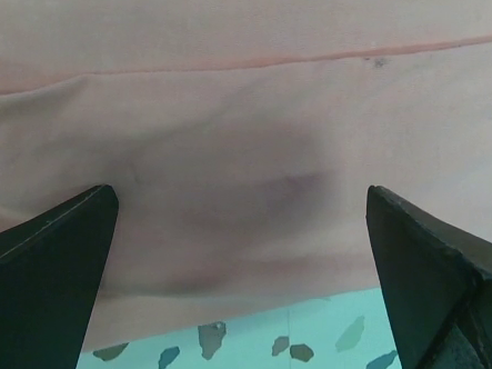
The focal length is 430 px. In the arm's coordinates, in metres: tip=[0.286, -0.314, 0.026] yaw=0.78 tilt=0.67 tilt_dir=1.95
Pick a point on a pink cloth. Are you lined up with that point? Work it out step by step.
Pink cloth: at (244, 40)
Spot straight below the gripper: (227, 180)
Error right in the picture ~ 0.007 m
Error up in the picture ~ 0.051 m
Picture right, in the arm's axes = (cos(yaw), sin(yaw)) = (cos(0.78), sin(0.78)) = (0.711, 0.703)
Picture up, in the arm's axes = (-sin(yaw), cos(yaw)) = (-0.703, 0.711)
Move = error right * picture right + error up * picture up = 0.007 * (0.711, 0.703) + 0.051 * (-0.703, 0.711) = (-0.031, 0.041) m
Target = tip + move = (0.286, -0.314) + (-0.031, 0.041) = (0.255, -0.273) m
Length of the move = sqrt((-0.031)**2 + 0.041**2) = 0.051 m
Lined up (within 0.02 m)? 0.051 >= 0.02, so no
